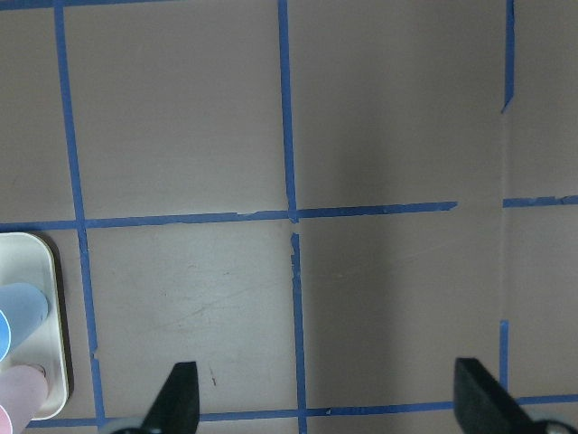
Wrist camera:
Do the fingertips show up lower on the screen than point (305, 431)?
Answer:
no
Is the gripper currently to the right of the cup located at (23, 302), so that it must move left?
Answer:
yes
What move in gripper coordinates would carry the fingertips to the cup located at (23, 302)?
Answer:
left by 11.6 in, down by 2.4 in and forward by 10.5 in
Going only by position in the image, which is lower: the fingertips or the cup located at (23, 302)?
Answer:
the fingertips
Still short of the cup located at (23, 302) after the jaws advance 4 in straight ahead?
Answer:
yes
